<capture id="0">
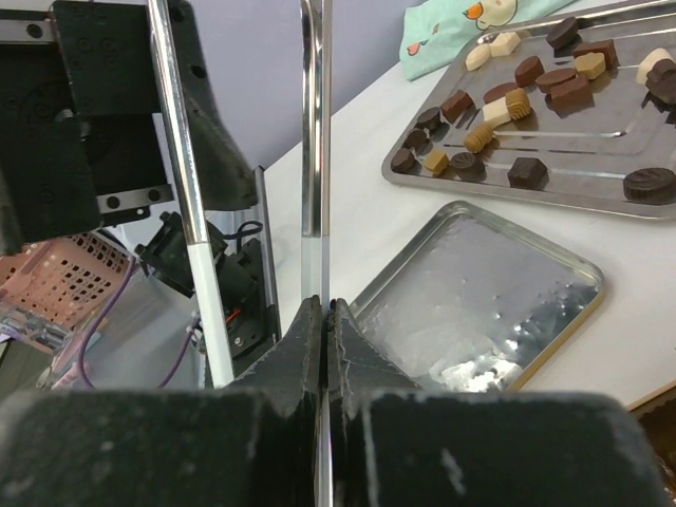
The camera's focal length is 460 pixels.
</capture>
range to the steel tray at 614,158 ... 0.389 metres.
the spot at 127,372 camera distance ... 0.707 metres.
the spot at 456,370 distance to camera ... 0.364 metres.
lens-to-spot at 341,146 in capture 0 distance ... 0.697 metres.
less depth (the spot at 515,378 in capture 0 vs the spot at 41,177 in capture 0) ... The spot at 41,177 in capture 0.
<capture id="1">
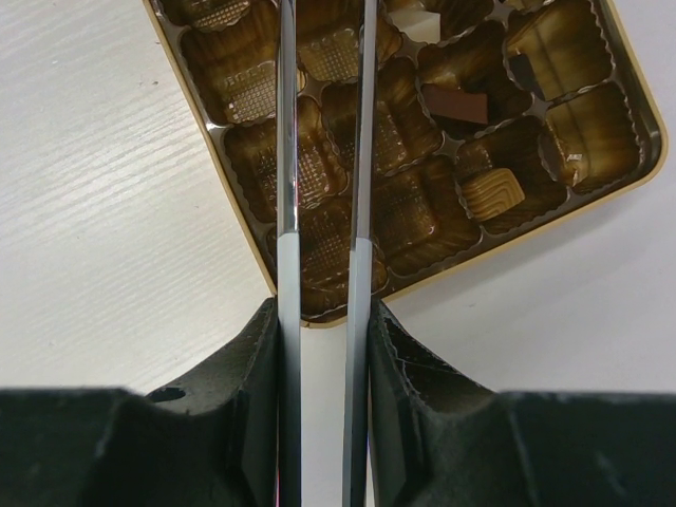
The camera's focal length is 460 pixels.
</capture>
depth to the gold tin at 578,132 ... 0.212 metres.
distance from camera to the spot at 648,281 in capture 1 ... 0.256 metres.
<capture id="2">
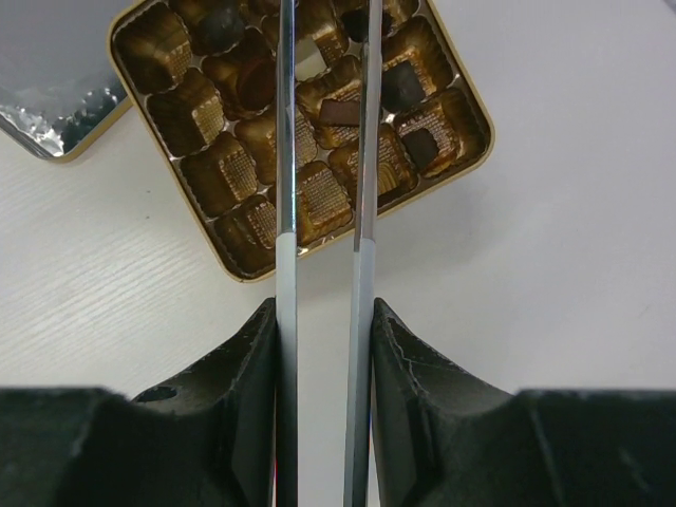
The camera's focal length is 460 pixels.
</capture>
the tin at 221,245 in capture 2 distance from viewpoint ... 0.289 metres.
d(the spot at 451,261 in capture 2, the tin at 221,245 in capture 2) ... 0.183 metres.
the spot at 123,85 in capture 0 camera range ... 0.211 metres.
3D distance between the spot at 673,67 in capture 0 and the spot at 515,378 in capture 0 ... 0.288 metres.
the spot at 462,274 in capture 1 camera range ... 0.246 metres.
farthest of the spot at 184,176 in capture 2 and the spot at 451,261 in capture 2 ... The spot at 451,261 in capture 2.
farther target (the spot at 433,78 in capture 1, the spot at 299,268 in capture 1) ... The spot at 433,78 in capture 1.
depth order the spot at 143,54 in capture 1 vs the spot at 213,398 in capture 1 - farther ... The spot at 143,54 in capture 1.
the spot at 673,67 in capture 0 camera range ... 0.377 metres.
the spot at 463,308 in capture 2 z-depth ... 0.358 metres.
